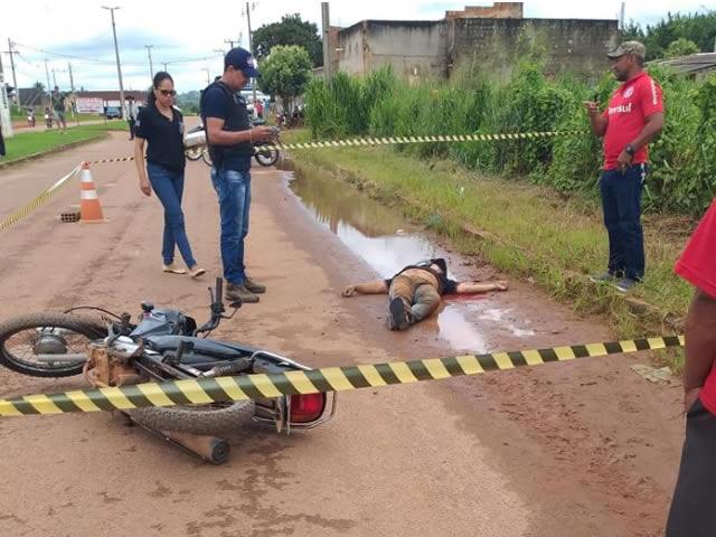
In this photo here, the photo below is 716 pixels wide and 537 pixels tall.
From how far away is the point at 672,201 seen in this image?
781 centimetres

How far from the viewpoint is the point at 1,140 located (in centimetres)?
1892

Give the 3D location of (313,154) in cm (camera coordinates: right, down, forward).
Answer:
(-117, -300, 1770)

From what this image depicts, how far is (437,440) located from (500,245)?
3.94m

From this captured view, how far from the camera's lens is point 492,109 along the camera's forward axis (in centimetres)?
1262

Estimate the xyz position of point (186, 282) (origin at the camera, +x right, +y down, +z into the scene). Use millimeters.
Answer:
(-1646, 134, 6434)

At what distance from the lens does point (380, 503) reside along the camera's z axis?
2.95 meters

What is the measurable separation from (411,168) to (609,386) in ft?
30.6

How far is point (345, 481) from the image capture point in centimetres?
312

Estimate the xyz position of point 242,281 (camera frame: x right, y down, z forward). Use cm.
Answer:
(-103, 11, 596)

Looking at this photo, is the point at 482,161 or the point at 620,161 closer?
the point at 620,161

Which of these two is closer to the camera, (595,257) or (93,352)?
(93,352)

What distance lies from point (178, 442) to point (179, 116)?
4.16m

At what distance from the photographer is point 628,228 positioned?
17.3 ft

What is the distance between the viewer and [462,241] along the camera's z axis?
25.8 ft

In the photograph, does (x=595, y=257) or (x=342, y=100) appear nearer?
(x=595, y=257)

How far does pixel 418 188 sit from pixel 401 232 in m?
2.09

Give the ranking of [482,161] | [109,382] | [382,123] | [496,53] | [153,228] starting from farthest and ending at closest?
[496,53] → [382,123] → [482,161] → [153,228] → [109,382]

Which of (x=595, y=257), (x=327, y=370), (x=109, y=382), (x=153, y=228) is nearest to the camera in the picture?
(x=327, y=370)

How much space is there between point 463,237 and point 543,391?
4.07m

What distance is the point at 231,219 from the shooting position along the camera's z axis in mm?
5766

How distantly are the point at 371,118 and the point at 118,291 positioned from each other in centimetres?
1326

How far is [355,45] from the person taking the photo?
32625mm
